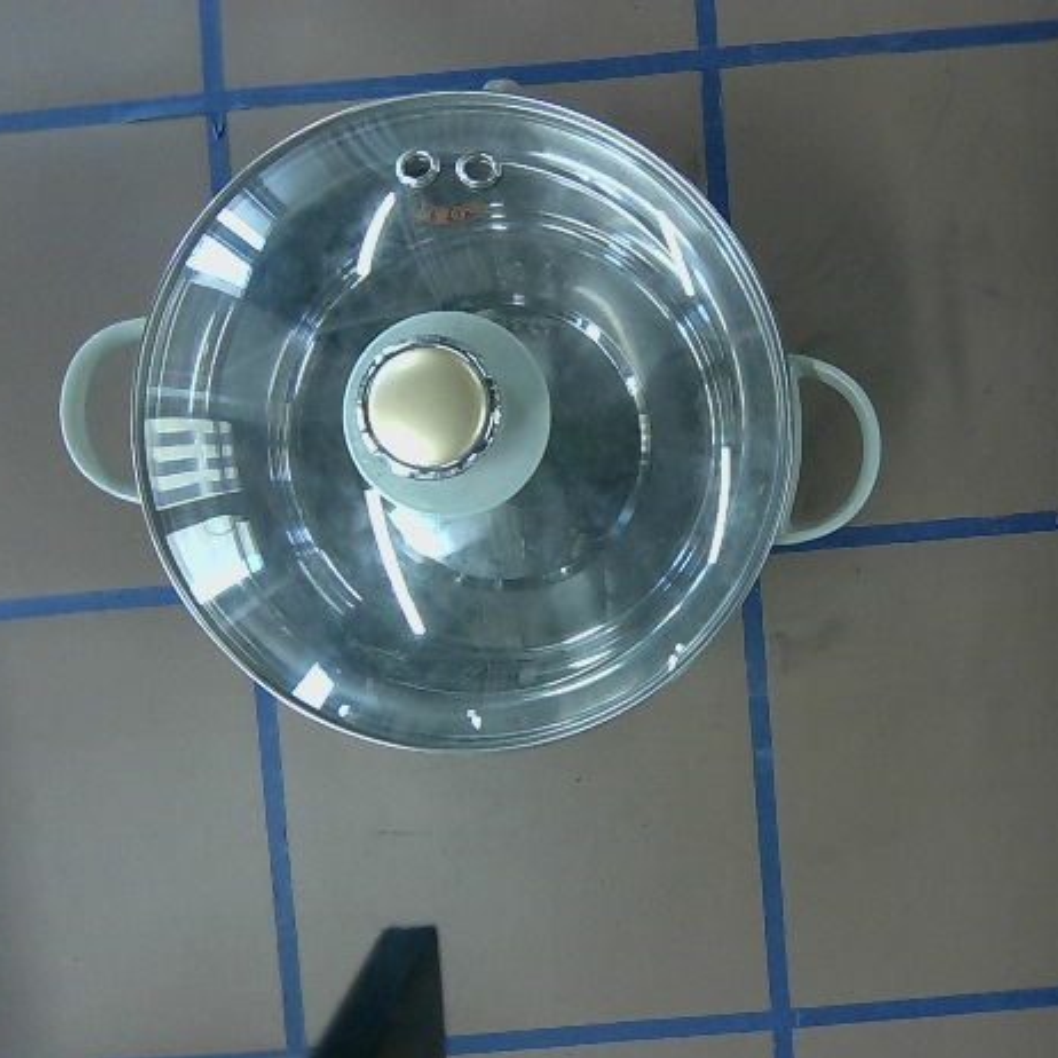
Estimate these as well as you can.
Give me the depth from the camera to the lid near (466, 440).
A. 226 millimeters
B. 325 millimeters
B
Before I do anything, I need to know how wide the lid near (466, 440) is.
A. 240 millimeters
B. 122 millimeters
A
